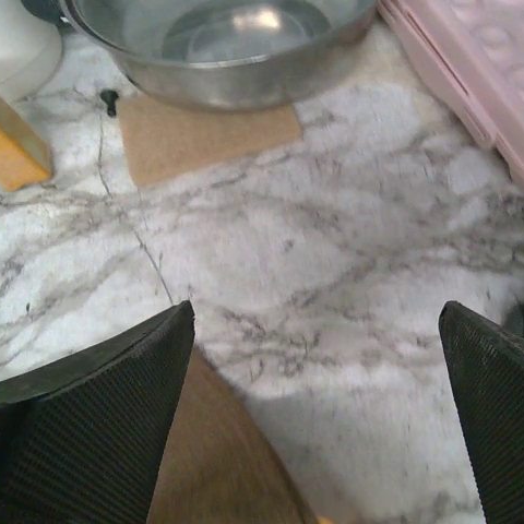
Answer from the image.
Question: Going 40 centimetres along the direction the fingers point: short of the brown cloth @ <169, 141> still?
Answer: no

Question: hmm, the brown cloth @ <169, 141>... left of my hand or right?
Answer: Easy: left.

